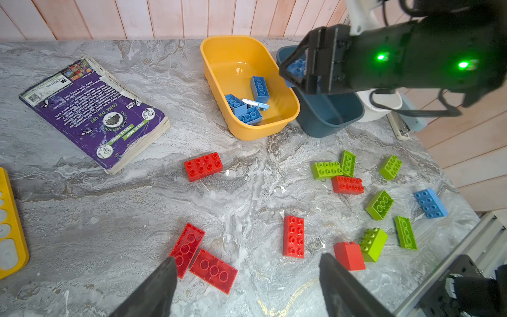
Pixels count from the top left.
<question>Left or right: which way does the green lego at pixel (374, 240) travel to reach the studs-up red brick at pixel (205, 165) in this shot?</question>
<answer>left</answer>
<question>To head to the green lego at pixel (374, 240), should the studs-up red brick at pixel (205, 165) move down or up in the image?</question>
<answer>down</answer>
